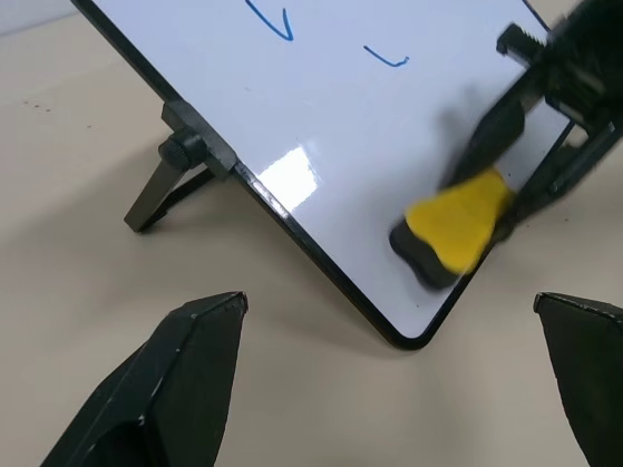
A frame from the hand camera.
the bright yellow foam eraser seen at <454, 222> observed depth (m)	0.184
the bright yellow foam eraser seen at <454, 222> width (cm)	3.0
